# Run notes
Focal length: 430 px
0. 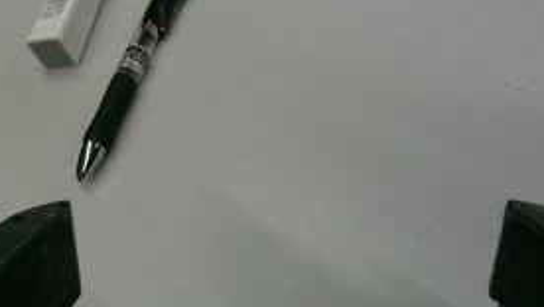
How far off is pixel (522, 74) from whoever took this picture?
17.2 cm

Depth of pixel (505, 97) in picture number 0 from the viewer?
16.6 cm

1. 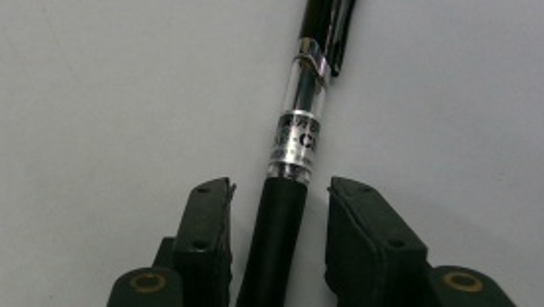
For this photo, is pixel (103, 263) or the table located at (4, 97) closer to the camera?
pixel (103, 263)

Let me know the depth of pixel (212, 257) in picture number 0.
14.3 cm

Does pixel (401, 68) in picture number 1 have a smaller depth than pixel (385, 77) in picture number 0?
yep

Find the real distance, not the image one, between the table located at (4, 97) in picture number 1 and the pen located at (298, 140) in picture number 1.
9.7 cm

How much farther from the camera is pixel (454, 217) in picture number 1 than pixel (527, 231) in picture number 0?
3.7 cm

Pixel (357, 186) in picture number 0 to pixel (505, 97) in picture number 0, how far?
6.7 cm

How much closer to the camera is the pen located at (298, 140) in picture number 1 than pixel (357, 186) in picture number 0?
3.7 cm

